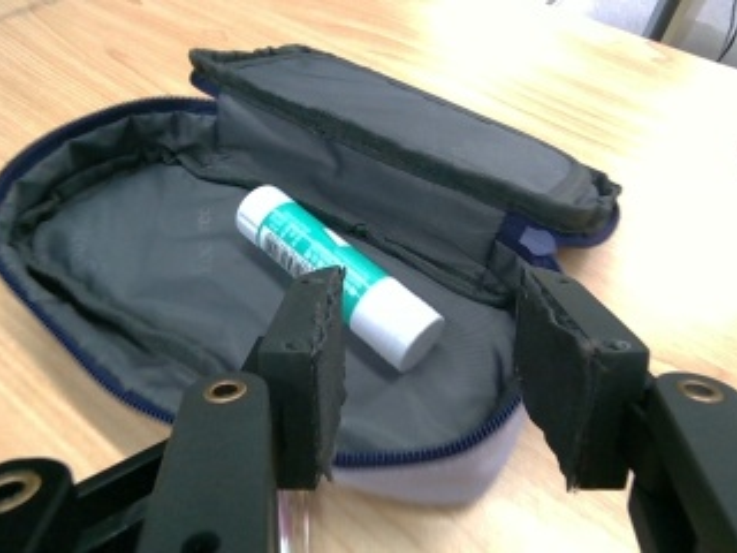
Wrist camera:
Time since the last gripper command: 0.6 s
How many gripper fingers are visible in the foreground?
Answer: There are two gripper fingers visible.
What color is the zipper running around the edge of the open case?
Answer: Dark blue
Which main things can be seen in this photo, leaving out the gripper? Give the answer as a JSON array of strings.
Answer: ["open zippered pouch", "glue stick", "wooden table"]
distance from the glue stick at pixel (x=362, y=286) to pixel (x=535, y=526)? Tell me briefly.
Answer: Approximately 0.100 meters.
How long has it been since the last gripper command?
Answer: 0.6 s
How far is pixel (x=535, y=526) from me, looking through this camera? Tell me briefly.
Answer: Approximately 0.164 meters.
